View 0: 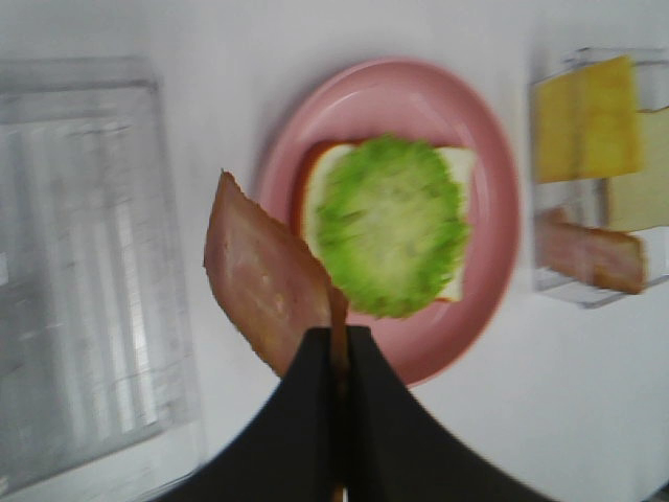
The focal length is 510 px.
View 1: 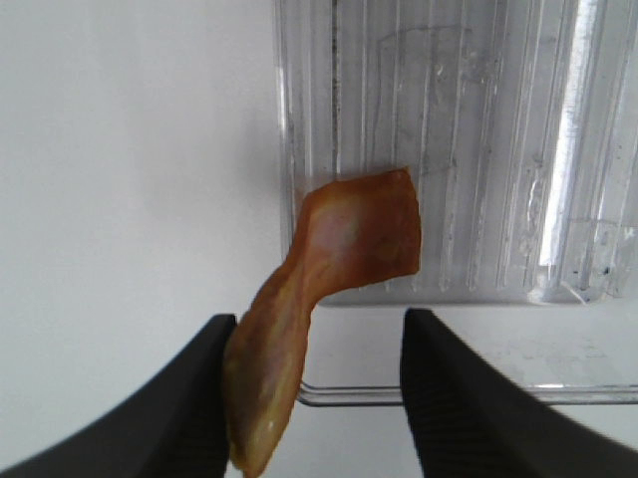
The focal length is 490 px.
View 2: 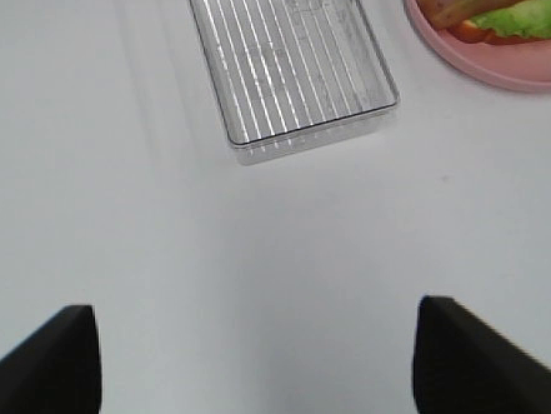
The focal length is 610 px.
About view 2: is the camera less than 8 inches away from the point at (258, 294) Nope.
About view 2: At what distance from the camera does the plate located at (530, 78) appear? The depth of the plate located at (530, 78) is 20.1 inches.
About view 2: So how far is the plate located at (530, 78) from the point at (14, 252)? Taking depth into account, the plate located at (530, 78) and the point at (14, 252) are 17.1 inches apart.
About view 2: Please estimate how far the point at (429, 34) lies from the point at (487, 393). distance from the point at (429, 34) to the point at (487, 393) is roughly 18.0 inches
